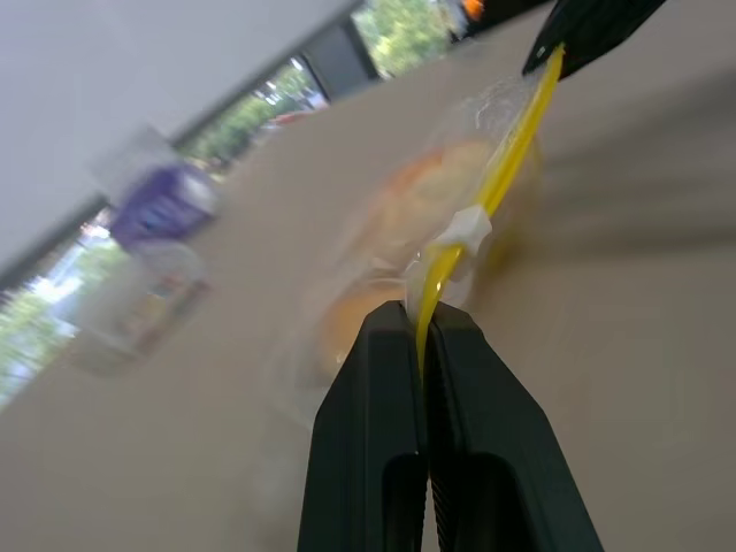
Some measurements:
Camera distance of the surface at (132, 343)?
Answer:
The distance from the camera to the surface at (132, 343) is 37.9 centimetres.
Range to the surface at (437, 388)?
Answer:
The surface at (437, 388) is at a depth of 7.2 centimetres.
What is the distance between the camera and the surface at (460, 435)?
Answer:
Relative to the camera, the surface at (460, 435) sits at a depth of 6.2 centimetres.
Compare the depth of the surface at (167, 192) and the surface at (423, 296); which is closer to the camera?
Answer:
Depth-wise, of the surface at (167, 192) and the surface at (423, 296), the nearer is the surface at (423, 296).
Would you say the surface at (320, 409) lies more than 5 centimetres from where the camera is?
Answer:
Yes.
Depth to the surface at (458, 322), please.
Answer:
The surface at (458, 322) lies at roughly 8.0 centimetres from the camera.
